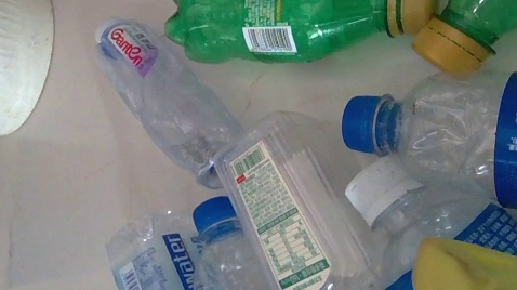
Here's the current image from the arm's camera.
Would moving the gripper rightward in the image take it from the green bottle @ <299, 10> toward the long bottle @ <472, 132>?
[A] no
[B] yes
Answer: [B]
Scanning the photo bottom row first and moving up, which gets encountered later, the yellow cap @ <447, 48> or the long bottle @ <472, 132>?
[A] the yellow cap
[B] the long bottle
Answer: [A]
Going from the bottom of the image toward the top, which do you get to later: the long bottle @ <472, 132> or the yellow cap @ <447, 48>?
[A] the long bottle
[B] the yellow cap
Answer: [B]
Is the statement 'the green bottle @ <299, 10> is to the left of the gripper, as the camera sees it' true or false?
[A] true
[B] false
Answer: [B]
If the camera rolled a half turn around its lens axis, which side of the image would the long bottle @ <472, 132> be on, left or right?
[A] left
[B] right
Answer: [A]
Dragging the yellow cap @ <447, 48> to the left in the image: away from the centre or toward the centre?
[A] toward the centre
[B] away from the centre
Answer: [A]
